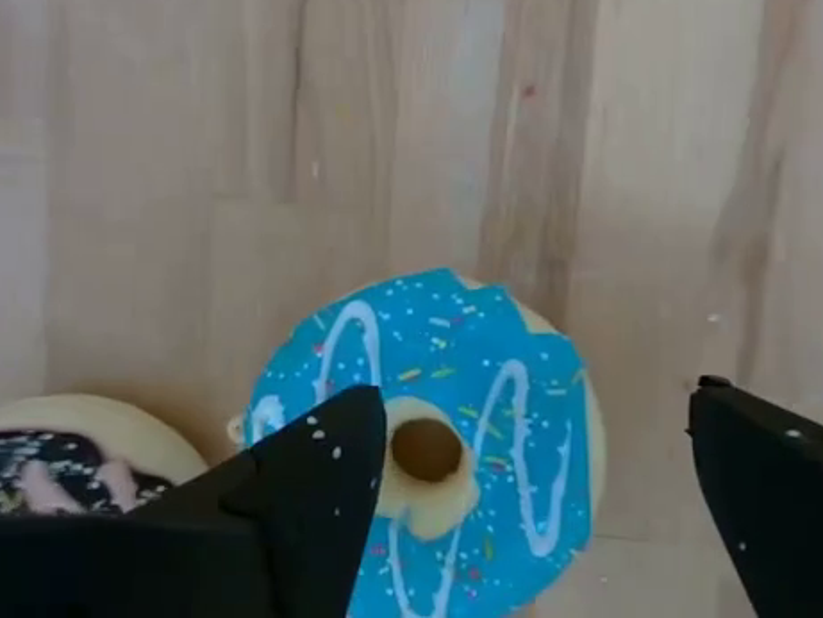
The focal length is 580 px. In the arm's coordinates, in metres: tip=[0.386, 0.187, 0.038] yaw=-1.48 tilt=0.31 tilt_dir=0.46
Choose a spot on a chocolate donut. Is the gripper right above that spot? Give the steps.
Chocolate donut: pixel (33, 467)
Where the gripper would land: (538, 387)
Offset right in the image: about -0.119 m
Offset up in the image: about -0.022 m
Image right, in the arm's axes = (cos(yaw), sin(yaw)) = (cos(-1.48), sin(-1.48)) = (0.091, -0.996)
Image up, in the arm's axes = (-sin(yaw), cos(yaw)) = (0.996, 0.091)
Move = offset right * image right + offset up * image up = -0.119 * (0.091, -0.996) + (-0.022) * (0.996, 0.091) = (-0.033, 0.117) m
Goal = tip + move = (0.386, 0.187) + (-0.033, 0.117) = (0.353, 0.304) m
Distance to move = sqrt((-0.033)^2 + 0.117^2) = 0.122 m
Lined up (within 0.02 m)? 0.122 >= 0.02, so no
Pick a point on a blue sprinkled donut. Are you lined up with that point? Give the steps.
Blue sprinkled donut: pixel (445, 377)
Where the gripper would land: (538, 387)
Offset right in the image: about -0.019 m
Offset up in the image: about 0.003 m
Image right, in the arm's axes = (cos(yaw), sin(yaw)) = (cos(-1.48), sin(-1.48)) = (0.091, -0.996)
Image up, in the arm's axes = (-sin(yaw), cos(yaw)) = (0.996, 0.091)
Move = offset right * image right + offset up * image up = -0.019 * (0.091, -0.996) + 0.003 * (0.996, 0.091) = (0.001, 0.019) m
Goal = tip + move = (0.386, 0.187) + (0.001, 0.019) = (0.387, 0.206) m
Distance to move = sqrt(0.001^2 + 0.019^2) = 0.019 m
Lined up (within 0.02 m)? 0.019 < 0.02, so yes
